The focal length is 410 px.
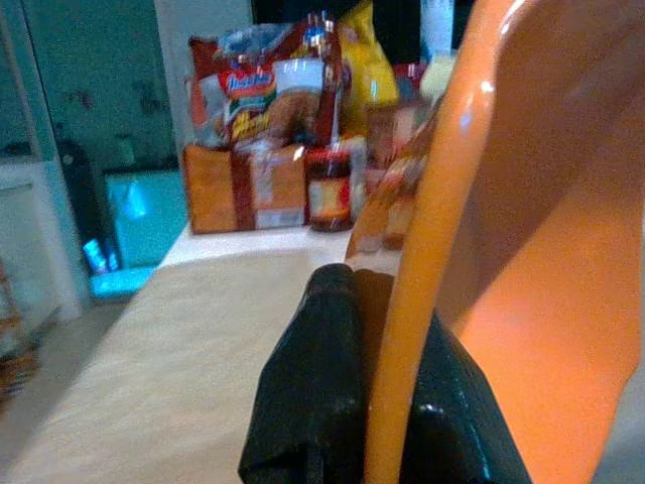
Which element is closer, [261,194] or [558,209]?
[558,209]

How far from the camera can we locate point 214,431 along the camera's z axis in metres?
0.193

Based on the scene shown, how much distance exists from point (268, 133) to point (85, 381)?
1.268 feet

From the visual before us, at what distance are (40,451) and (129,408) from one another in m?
0.039

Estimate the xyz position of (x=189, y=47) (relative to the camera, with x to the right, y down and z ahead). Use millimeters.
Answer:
(-179, -256, 538)

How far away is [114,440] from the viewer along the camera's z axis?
190 millimetres

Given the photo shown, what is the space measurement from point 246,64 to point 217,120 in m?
0.083

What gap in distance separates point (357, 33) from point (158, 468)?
0.553 meters

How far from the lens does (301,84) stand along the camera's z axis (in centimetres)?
52.3

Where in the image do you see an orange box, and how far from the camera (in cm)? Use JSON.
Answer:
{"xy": [237, 187], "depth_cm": 55.1}

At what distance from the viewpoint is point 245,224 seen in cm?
56.9

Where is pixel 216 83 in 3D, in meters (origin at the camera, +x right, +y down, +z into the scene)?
(-0.141, -0.205, 0.527)

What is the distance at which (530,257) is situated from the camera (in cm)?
16.7

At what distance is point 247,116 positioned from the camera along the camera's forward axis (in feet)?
1.762

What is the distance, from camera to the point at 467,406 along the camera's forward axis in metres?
0.058

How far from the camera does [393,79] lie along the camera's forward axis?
0.578 metres

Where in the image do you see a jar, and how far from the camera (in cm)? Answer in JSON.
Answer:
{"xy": [328, 187], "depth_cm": 52.3}

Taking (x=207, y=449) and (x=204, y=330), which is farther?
(x=204, y=330)

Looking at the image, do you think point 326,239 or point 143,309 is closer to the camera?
point 143,309
